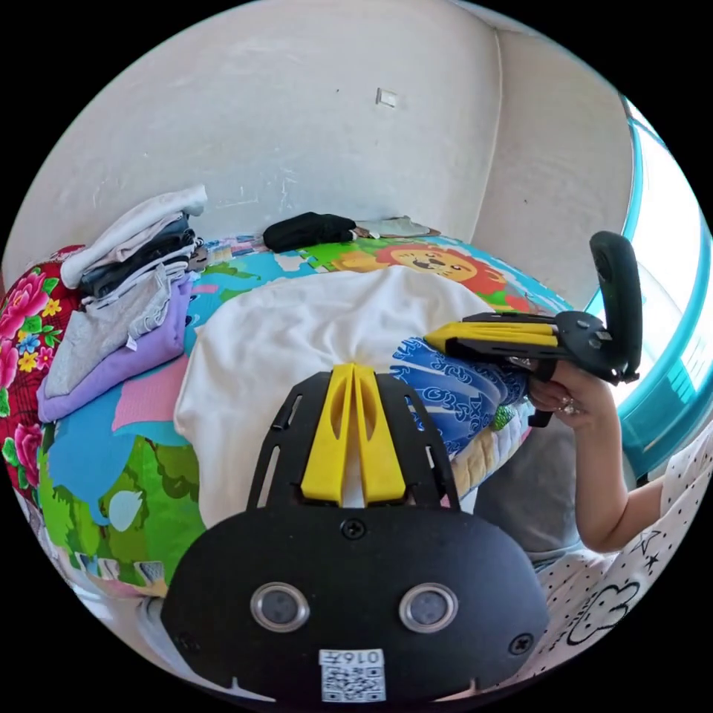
Pixel (469, 251) sits 86.8 centimetres from the camera.
Pixel (366, 300) appears at a camera distance of 31.5 centimetres.
Comparing pixel (229, 324) with pixel (362, 292), the nearer to the camera is pixel (229, 324).
As far as I can tell, pixel (271, 269) is 56.9 centimetres from the camera.
Pixel (388, 296) has a depth from the camera of 32.6 centimetres.
